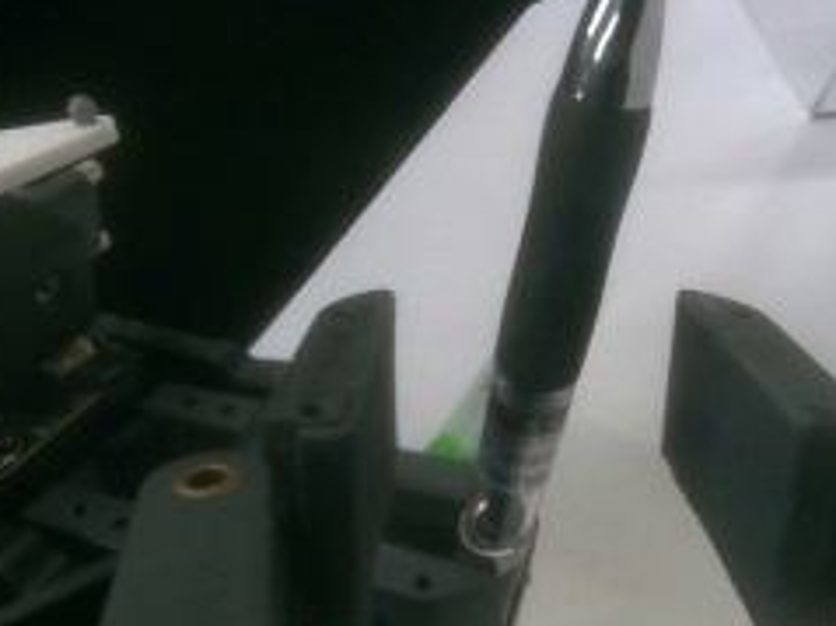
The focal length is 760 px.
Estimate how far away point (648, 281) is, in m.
0.280
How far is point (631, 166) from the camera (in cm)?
8.8
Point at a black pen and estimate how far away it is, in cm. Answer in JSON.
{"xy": [596, 127], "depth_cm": 8.4}
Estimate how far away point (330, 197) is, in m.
1.320
